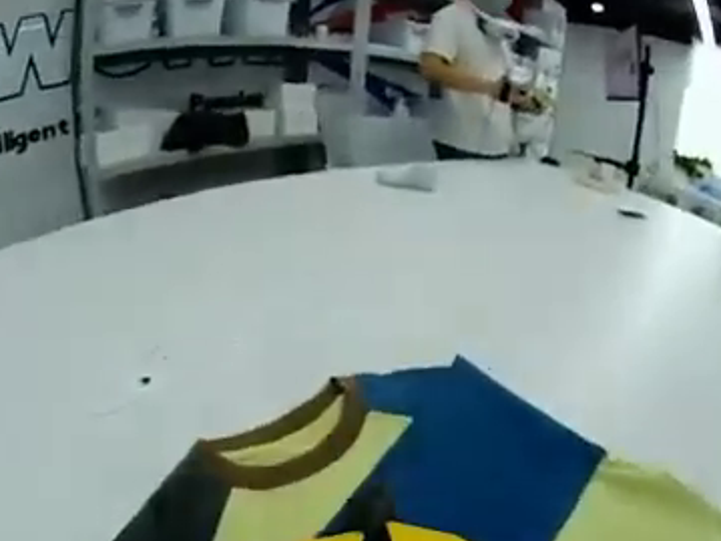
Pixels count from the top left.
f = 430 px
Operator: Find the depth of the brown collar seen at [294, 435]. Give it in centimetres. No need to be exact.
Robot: 28cm
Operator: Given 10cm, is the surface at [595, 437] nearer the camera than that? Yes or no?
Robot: No
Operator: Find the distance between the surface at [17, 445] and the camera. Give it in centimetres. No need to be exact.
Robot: 24cm
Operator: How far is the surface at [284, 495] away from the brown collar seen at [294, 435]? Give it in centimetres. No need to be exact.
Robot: 6cm
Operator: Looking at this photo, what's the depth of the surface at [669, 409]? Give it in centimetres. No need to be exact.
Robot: 32cm
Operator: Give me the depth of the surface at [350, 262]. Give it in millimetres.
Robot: 611mm
